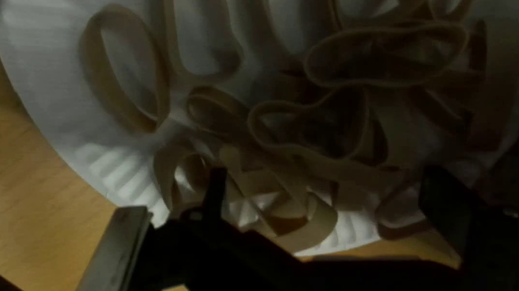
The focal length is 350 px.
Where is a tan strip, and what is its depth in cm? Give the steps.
Pixel: (111, 95)
Endpoints: (100, 11), (153, 131)
Apparent span = √((153 − 100)² + (131 − 11)²) = 131 px
Real span ≈ 5.6 cm
Depth = focal length × real span / apparent span = 350 × 5.6 / 131 = 15.0 cm
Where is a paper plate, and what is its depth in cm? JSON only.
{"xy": [47, 0], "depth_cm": 14.4}
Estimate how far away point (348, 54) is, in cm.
15.1
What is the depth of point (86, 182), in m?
0.192
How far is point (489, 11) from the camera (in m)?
0.142
